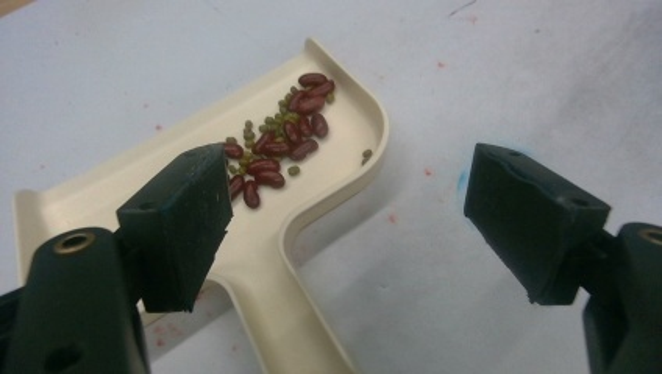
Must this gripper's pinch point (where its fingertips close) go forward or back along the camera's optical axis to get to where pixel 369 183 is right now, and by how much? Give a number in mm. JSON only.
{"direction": "forward", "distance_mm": 54}

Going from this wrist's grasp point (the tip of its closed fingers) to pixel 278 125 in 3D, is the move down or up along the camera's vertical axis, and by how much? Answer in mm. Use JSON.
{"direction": "up", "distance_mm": 29}

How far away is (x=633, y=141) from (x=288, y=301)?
17.1cm

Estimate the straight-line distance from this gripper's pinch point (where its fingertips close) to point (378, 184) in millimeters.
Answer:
57

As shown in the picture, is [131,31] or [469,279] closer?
[469,279]

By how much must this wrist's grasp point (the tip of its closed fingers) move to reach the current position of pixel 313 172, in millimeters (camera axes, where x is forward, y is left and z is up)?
(62, 14, 3)

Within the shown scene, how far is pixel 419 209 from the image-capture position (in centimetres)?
15.3

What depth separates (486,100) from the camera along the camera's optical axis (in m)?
0.176

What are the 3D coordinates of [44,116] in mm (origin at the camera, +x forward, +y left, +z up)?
(221, 189, 47)

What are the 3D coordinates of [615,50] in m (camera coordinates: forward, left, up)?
(0.180, -0.152, 0.073)

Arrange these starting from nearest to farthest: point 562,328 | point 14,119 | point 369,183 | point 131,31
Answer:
1. point 562,328
2. point 369,183
3. point 14,119
4. point 131,31

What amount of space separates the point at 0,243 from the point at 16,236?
0.022 metres

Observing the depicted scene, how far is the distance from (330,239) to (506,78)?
129mm

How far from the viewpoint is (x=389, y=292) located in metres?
0.137

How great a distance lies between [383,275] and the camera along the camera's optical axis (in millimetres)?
141

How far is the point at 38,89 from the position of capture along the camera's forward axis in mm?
237

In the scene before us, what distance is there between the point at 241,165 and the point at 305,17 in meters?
0.124

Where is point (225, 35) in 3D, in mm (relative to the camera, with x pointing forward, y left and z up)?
(236, 74, 107)

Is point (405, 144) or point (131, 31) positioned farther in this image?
point (131, 31)

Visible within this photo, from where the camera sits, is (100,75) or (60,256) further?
(100,75)

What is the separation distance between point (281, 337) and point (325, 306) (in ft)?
0.069

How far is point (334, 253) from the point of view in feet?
0.486

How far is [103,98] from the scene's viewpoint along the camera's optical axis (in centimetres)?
22.2

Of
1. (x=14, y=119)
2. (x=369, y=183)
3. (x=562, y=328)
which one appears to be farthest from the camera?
(x=14, y=119)

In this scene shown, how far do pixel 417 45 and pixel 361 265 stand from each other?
138mm

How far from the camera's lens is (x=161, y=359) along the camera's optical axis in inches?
5.39

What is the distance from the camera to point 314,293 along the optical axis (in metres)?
0.141
